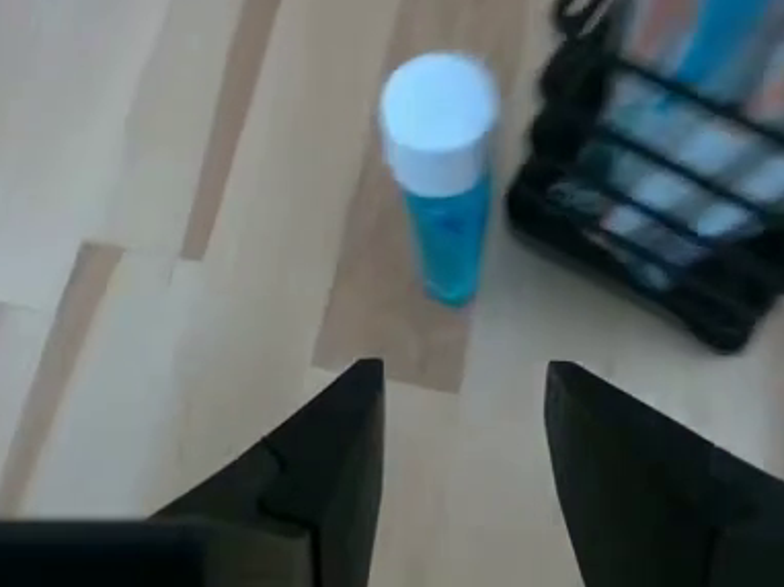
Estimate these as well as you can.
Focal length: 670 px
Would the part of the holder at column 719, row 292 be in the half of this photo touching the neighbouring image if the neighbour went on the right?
Yes.
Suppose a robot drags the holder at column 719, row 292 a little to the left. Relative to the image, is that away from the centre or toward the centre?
Toward the centre.
